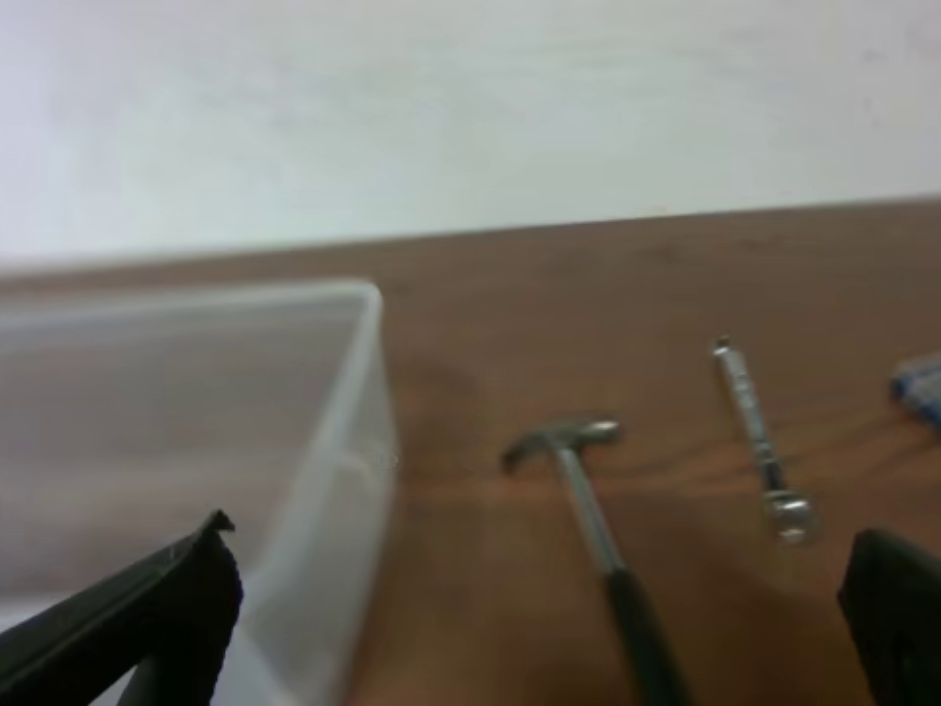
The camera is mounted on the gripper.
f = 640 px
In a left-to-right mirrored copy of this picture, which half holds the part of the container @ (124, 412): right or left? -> Right
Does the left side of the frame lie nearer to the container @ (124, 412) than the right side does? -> Yes
